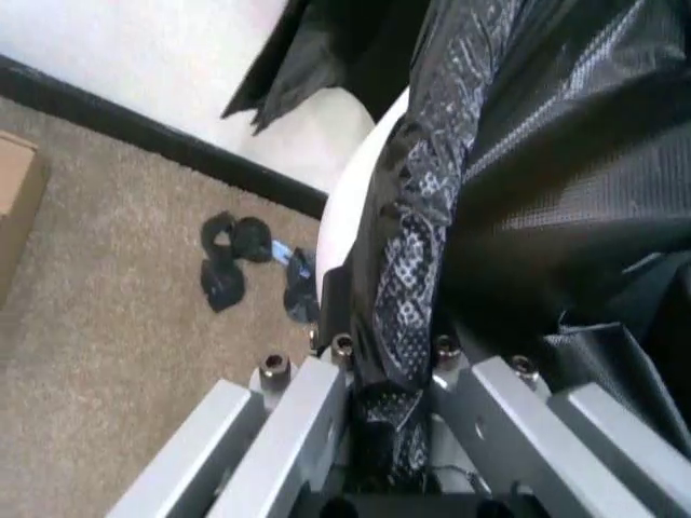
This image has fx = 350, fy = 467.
[request] What is the distance between the camera and the surface at column 307, row 51, in inches? Reply in plain English.
[reply] 11.2 inches, roughly.
[request] Please determine how far apart the surface at column 262, row 334 and the surface at column 307, row 51 are. [inches] Reply in plain English.
[reply] Somewhere around 12.9 inches.
[request] How far away does the surface at column 309, row 154 sit from the point where this was shot, in inches? Reply in plain English.
[reply] 20.5 inches.
[request] Hey, which is nearer the camera, the surface at column 81, row 357 or the surface at column 262, row 334? Reply in plain English.
[reply] The surface at column 81, row 357, by the look of it.
[request] At what distance from the camera does the surface at column 62, row 340 appear, in inches? Reply in plain English.
[reply] Maybe 15.6 inches.
[request] Depth of the surface at column 73, row 385 from the viewer, in inches? Reply in plain English.
[reply] The depth is 15.3 inches.
[request] Could you estimate how far the surface at column 369, row 430 is from the camera, in inches? Reply in plain English.
[reply] It's roughly 3.4 inches from the lens.
